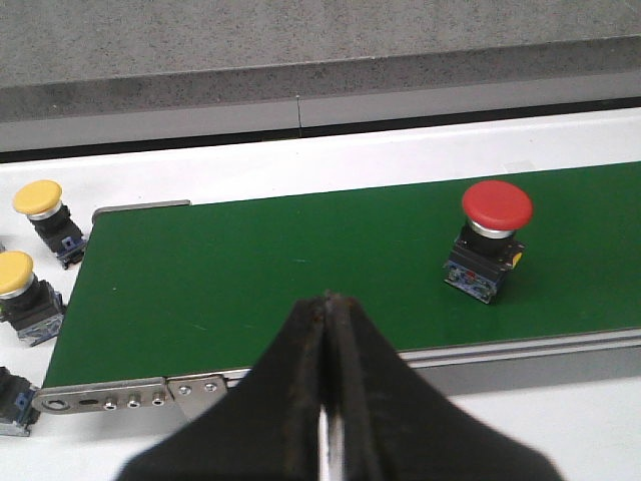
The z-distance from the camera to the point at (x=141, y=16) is 0.584 m.
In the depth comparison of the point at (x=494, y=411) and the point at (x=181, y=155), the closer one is the point at (x=494, y=411).
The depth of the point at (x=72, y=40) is 0.548 m.
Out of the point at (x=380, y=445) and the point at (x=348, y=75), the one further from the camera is the point at (x=348, y=75).
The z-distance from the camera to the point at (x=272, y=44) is 0.526 m.
